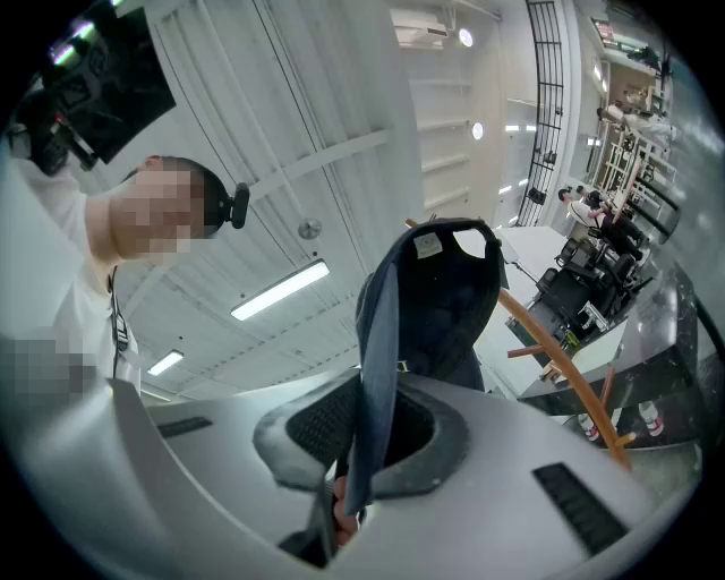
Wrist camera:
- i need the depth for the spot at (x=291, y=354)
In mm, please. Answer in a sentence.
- The spot at (x=291, y=354) lies at roughly 3366 mm from the camera.
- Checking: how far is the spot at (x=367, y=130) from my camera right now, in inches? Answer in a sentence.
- Looking through the camera, the spot at (x=367, y=130) is about 51.9 in away.
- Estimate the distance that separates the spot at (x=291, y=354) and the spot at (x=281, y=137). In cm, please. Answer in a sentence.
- Measured in 3D, the distance from the spot at (x=291, y=354) to the spot at (x=281, y=137) is 361.8 cm.
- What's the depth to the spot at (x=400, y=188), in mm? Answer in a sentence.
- The camera is separated from the spot at (x=400, y=188) by 1705 mm.
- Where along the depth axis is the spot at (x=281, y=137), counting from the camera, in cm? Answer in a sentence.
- Measured from the camera, the spot at (x=281, y=137) is 111.4 cm away.
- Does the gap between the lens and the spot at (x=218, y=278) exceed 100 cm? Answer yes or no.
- Yes.
